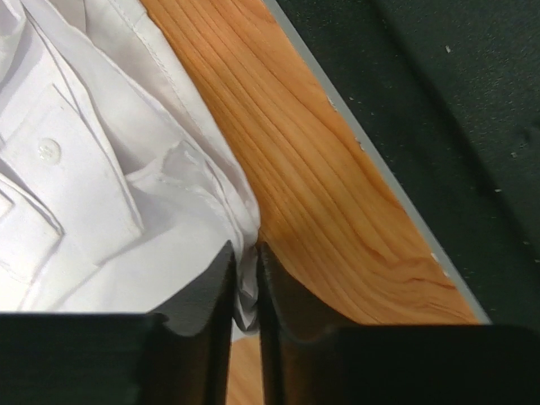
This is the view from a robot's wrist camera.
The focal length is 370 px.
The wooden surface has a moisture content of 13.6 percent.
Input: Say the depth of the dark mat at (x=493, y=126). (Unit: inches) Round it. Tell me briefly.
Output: The distance between the lens and the dark mat at (x=493, y=126) is 4 in.
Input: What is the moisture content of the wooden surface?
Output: 13.6 percent
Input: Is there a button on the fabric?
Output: Yes, there is a button on the fabric.
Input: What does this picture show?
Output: A dark gripper is closed on the edge of a white buttoned garment lying on a wood-grain surface, with a dark green-black area to the right.
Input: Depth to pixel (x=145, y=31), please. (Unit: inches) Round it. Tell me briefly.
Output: Pixel (x=145, y=31) is at a depth of 5 in.
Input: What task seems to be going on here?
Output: The gripper seems to be handling a piece of clothing, perhaps to fold or straighten it.
